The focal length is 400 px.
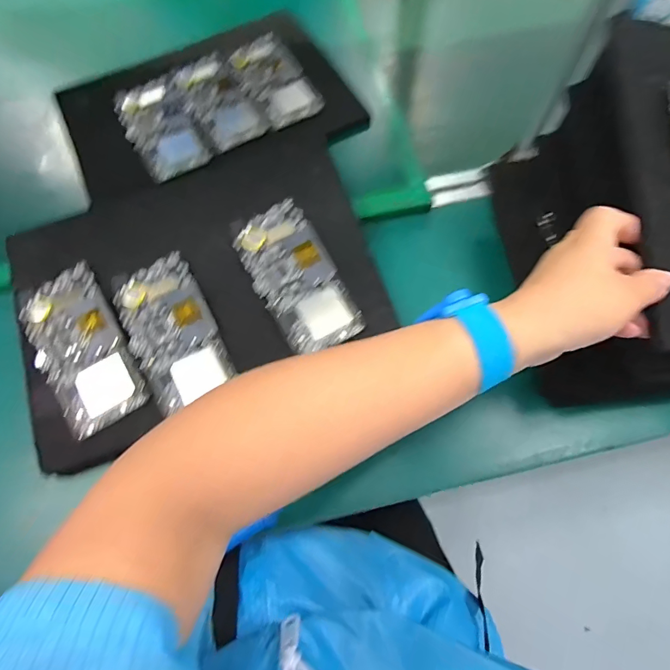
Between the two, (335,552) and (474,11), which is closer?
(335,552)

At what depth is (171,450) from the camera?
19.5 cm

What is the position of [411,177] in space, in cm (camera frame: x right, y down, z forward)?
(8.8, -18.2, 45.9)

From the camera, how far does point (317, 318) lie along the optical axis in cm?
38.0

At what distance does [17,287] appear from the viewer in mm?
389

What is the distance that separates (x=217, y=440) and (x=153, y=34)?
74.3 cm

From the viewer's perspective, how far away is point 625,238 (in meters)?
0.280

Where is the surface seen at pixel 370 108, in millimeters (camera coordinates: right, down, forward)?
(45, -287, 503)

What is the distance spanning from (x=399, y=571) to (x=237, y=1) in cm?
80.0

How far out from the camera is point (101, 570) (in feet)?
0.567

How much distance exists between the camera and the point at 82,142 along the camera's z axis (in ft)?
1.544

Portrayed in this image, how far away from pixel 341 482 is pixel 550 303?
0.816 ft

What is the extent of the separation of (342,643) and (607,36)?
481mm

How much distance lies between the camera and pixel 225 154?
465 millimetres

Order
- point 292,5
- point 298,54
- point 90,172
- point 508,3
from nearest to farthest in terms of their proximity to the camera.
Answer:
point 90,172 < point 298,54 < point 292,5 < point 508,3

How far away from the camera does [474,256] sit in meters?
0.450

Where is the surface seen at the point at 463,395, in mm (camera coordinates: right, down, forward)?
(76, 36, 235)

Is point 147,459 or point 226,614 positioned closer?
point 147,459

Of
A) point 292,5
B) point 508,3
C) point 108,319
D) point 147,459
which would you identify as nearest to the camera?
point 147,459

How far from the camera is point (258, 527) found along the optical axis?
32.4 centimetres

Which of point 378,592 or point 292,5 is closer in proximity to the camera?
point 378,592

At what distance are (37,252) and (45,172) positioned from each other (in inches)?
6.81

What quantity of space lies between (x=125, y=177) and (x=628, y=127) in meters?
0.482
